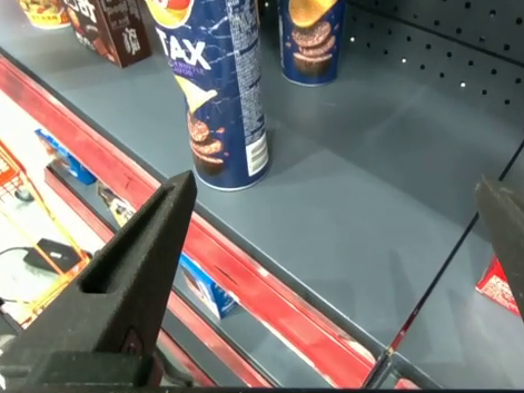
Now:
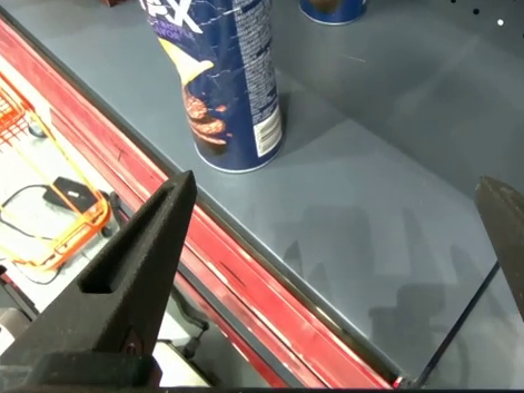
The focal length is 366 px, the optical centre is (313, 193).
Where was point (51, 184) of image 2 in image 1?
[35, 244]
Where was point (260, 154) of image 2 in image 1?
[251, 173]
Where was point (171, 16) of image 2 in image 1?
[188, 57]
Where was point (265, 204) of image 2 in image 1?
[255, 214]
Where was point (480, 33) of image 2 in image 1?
[427, 84]
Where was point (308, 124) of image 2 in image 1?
[290, 153]
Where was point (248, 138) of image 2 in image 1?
[241, 157]
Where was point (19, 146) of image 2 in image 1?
[4, 208]
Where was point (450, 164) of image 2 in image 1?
[407, 180]
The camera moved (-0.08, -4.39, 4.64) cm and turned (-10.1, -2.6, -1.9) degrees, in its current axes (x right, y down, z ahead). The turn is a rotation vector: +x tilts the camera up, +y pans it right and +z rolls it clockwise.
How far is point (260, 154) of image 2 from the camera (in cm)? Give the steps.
Same point in image 1: (251, 173)
Lens distortion: small
Corrected for the turn = (251, 173) rotated by (10.1, 2.6, 1.9) degrees = (268, 105)
Parallax in y = 105 - 154 = -49 px
Pixels from centre = 105 - 193 = -88 px
Depth = (focal length * move down - pixels from centre * move ahead) / parallax = (366 * (-4.39) - (-88) * 4.64) / (-49) = (-1606.74 - (-408.32)) / (-49) = -1198.42 / (-49) = 24.5 cm
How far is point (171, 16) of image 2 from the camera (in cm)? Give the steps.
Same point in image 1: (188, 57)
Lens distortion: small
Corrected for the turn = (188, 57) rotated by (10.1, 2.6, 1.9) degrees = (202, -24)
Parallax in y = -24 - 16 = -40 px
Pixels from centre = -24 - 193 = -217 px
Depth = (focal length * move down - pixels from centre * move ahead) / parallax = (366 * (-4.39) - (-217) * 4.64) / (-40) = (-1606.74 - (-1006.88)) / (-40) = -599.86 / (-40) = 15.0 cm
